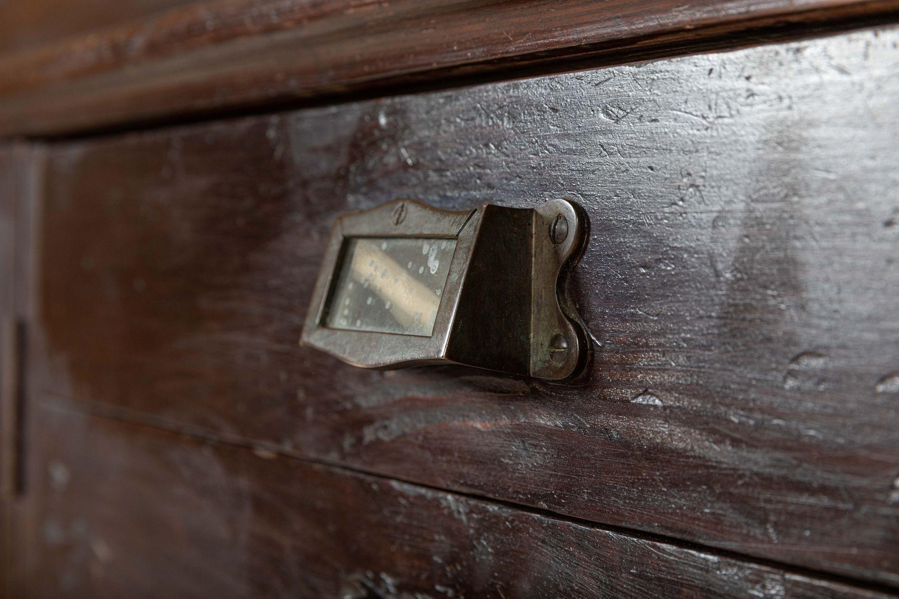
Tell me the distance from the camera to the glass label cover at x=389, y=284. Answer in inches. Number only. 11.2
